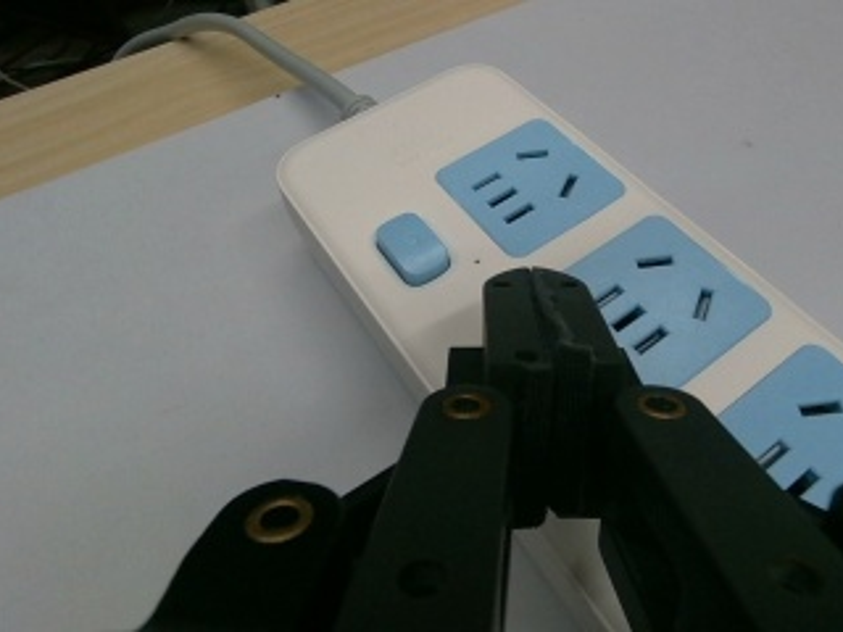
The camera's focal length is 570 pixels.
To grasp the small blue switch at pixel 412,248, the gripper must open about 12 mm.
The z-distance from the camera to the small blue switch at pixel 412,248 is 125 mm.
